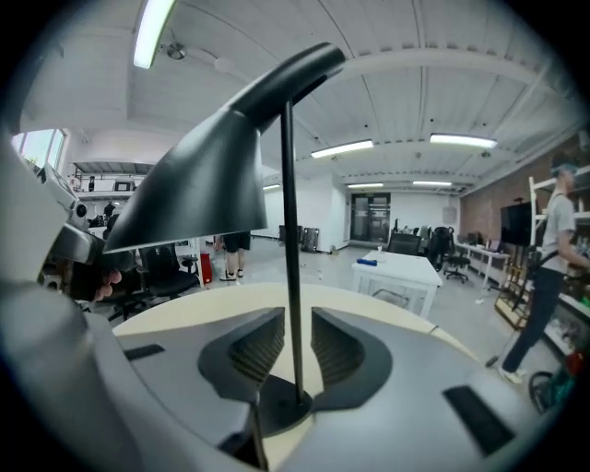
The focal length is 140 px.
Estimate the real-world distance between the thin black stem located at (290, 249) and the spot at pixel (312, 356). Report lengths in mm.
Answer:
303 mm
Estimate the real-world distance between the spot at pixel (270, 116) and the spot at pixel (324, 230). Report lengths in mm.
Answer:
4619 mm
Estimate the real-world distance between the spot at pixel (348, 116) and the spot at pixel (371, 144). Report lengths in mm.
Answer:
585 mm
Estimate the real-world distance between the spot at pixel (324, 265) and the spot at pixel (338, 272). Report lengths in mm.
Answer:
557 mm
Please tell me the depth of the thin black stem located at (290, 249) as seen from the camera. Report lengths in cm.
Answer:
11.4 cm
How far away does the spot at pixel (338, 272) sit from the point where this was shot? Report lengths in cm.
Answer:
289.5 cm
